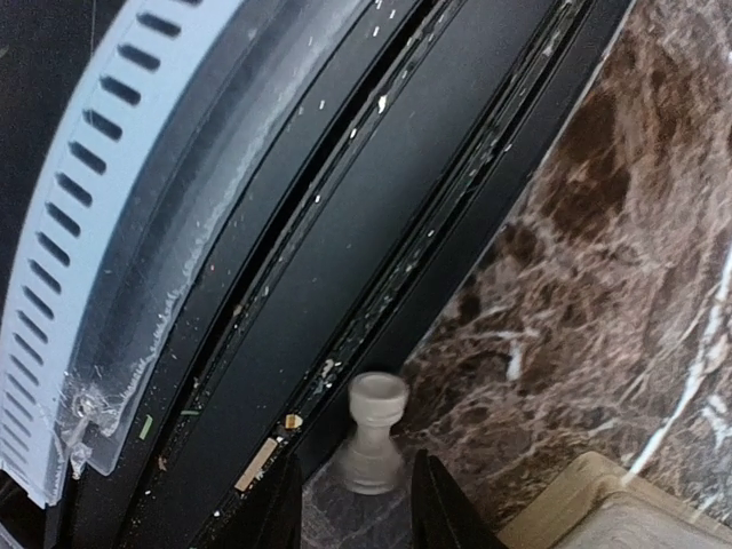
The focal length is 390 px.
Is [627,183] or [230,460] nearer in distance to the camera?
[627,183]

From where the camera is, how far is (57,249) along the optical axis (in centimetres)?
9.9

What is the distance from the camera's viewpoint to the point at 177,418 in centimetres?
11.1

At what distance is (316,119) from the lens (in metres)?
0.091

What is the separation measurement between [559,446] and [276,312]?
9.6cm

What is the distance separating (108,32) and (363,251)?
0.102m

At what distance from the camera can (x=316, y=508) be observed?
113 millimetres

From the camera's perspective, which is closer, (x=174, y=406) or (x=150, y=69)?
(x=150, y=69)

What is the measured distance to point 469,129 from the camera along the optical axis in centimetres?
8.9

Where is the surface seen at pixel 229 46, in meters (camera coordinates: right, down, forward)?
(-0.033, -0.059, 0.086)

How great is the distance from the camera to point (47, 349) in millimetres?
107

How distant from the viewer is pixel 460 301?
0.320ft

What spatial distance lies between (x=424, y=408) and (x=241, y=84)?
0.099m

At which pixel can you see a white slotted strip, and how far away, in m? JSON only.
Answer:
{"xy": [102, 229], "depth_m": 0.097}

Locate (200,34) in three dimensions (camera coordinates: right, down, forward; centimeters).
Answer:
(-4.1, -6.4, 8.6)

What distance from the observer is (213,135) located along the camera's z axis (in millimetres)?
91

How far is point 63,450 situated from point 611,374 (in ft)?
0.652
